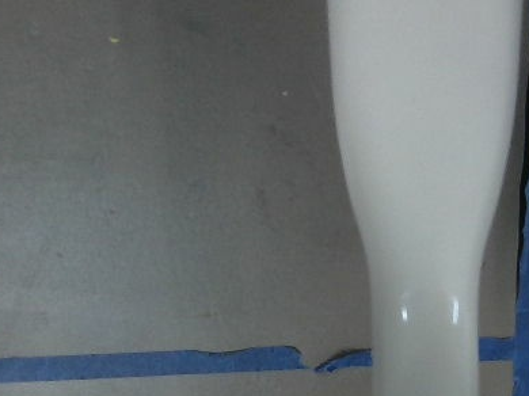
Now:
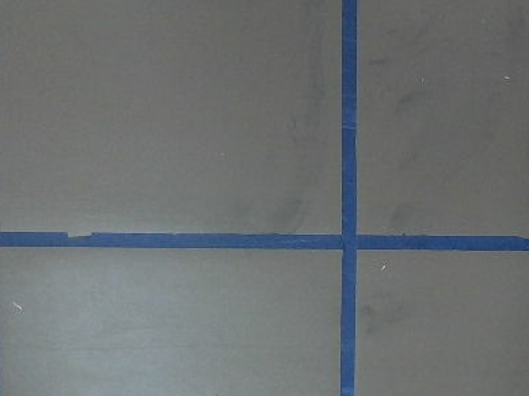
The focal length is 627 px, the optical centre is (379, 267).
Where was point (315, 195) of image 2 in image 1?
out of view
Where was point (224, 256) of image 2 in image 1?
out of view
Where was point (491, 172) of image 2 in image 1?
[117, 241]
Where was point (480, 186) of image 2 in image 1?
[101, 267]
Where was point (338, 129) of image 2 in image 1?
out of view
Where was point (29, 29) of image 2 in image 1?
out of view
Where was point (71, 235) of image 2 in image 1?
out of view
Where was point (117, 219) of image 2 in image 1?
out of view
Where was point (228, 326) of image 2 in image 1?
out of view
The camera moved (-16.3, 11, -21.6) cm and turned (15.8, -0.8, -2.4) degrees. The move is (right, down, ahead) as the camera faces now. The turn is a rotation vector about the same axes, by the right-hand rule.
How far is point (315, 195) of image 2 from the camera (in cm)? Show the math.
Match in image 1: out of view, so can't triangulate
Depth by eye ≈ 42.4 cm
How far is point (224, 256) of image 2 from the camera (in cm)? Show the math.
Match in image 1: out of view, so can't triangulate
Depth by eye ≈ 42.6 cm
